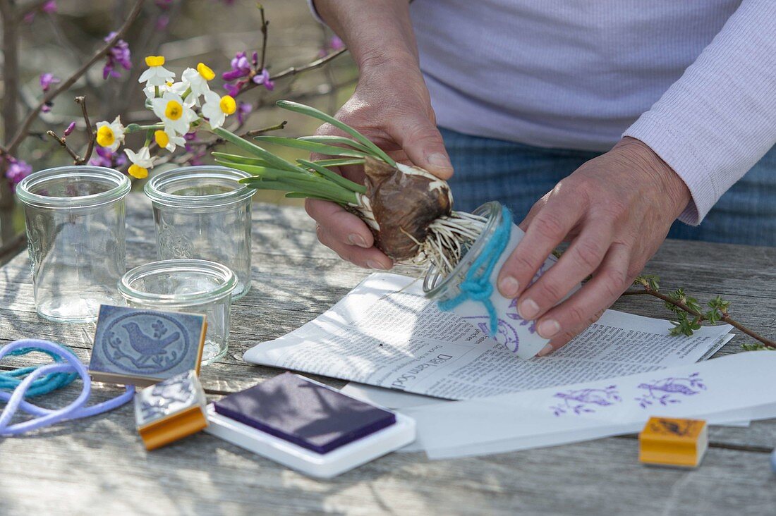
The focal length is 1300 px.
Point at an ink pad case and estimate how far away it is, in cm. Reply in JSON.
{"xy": [308, 425], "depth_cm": 76.8}
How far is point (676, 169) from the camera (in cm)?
92.9
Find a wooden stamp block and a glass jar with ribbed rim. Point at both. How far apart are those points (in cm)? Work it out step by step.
Wooden stamp block: pixel (145, 345), depth ≈ 83.4 cm
Glass jar with ribbed rim: pixel (482, 285), depth ≈ 85.1 cm
Offset across the image ≈ 22.0 cm
Depth offset = 85.1 - 83.4 = 1.7 cm
Total distance = √(offset across the image² + depth offset²) = √(22.0² + 1.7²) = 22.1 cm
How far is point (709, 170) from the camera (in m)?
0.946
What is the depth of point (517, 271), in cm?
84.7
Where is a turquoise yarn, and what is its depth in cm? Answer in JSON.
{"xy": [482, 271], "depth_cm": 84.9}
